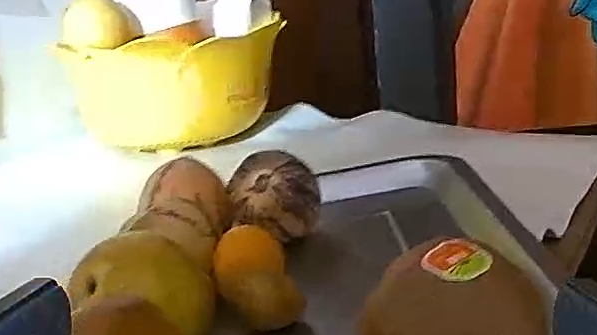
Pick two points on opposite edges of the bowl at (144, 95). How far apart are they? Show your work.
True size ≈ 16.6 cm
Edge pixels: (77, 102), (269, 76)
Size in the image = √((269 - 77)² + (102 - 76)²) = 194 px
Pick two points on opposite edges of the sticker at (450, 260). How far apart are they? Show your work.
True size ≈ 2.2 cm
Edge pixels: (421, 260), (492, 260)
Size in the image = 492 - 421 = 71 px
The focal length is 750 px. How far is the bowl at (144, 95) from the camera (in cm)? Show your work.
Depth = focal length · true size / size in the image = 750 · 16.6 / 194 = 64.2 cm
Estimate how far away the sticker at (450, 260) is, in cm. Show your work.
Depth = focal length · true size / size in the image = 750 · 2.2 / 71 = 23.2 cm
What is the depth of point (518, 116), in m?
0.954
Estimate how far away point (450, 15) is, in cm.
92.8
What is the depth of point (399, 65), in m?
0.938
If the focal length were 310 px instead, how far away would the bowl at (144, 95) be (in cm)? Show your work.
Depth = focal length · true size / size in the image = 310 · 16.6 / 194 = 26.5 cm
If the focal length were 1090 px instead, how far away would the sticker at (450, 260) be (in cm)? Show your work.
Depth = focal length · true size / size in the image = 1090 · 2.2 / 71 = 33.8 cm
